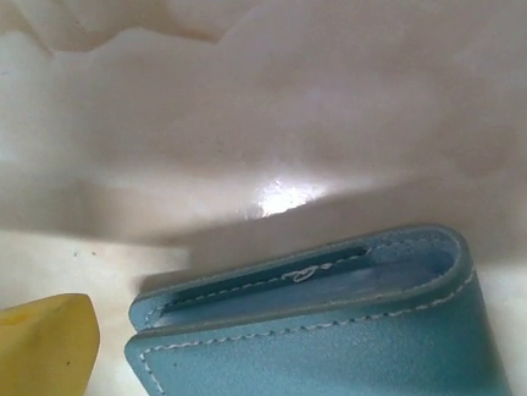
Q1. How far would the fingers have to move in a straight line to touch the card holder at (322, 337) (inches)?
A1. 0.3

